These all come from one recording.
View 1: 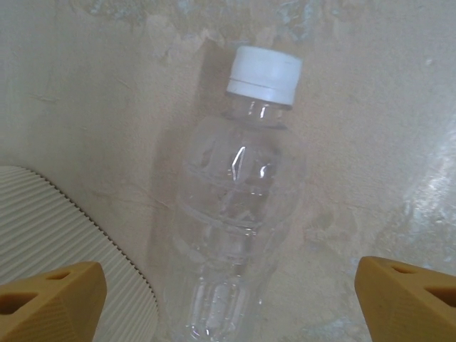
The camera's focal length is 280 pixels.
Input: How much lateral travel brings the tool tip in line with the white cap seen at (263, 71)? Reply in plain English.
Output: Best guess: 0.6 inches to the right.
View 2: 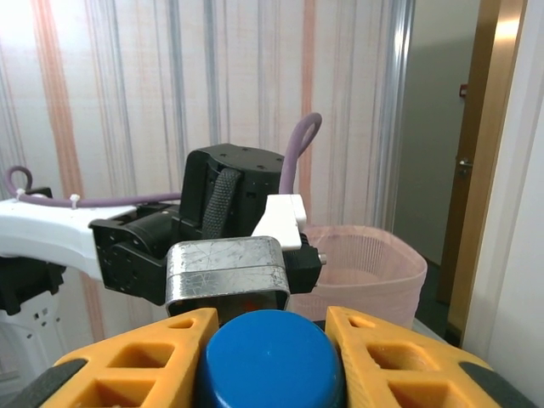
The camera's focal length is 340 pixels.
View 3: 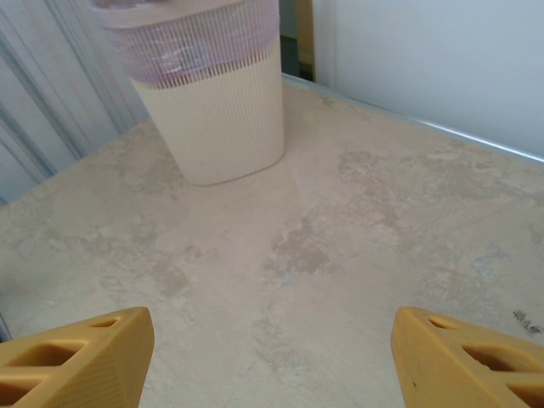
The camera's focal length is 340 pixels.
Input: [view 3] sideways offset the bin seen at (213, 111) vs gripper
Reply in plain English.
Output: Best guess: 3.5 inches to the left.
